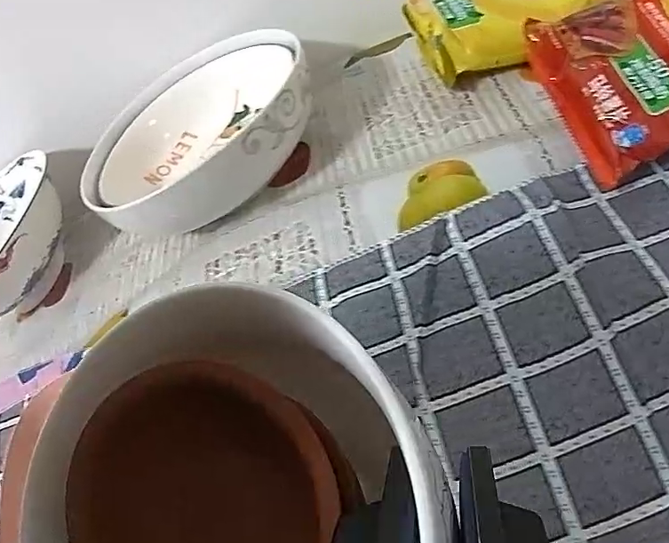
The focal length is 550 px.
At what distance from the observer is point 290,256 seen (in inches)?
13.09

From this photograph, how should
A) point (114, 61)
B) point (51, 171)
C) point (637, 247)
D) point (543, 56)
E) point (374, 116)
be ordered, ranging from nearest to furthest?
point (637, 247)
point (543, 56)
point (374, 116)
point (114, 61)
point (51, 171)

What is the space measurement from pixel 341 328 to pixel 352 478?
1.31 inches

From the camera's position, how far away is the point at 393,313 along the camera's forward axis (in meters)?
0.28

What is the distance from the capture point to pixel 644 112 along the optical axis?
240mm

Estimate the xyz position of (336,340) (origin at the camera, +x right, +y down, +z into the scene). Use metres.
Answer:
(0.000, 0.013, 0.107)

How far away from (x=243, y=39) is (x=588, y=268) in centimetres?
34.2

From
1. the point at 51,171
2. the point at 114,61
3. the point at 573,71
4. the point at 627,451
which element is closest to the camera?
the point at 627,451

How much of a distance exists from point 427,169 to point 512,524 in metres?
0.26

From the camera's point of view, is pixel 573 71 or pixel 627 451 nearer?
pixel 627 451

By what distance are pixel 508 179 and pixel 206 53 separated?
29.8cm

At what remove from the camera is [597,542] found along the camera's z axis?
0.556 feet

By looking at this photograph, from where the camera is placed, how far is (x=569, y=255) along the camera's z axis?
24.7cm

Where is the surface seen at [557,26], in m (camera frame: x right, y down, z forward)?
(0.120, -0.144, 0.272)

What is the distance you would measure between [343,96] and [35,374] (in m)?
0.33

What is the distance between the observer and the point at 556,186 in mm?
277

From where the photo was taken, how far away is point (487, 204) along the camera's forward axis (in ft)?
0.94

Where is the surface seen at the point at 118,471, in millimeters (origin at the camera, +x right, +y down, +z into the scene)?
(-56, 48, 124)

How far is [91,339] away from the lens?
373mm

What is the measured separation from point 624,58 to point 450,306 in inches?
6.53

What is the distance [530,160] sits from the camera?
29.6cm

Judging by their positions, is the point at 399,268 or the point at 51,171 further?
the point at 51,171

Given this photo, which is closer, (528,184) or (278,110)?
(528,184)
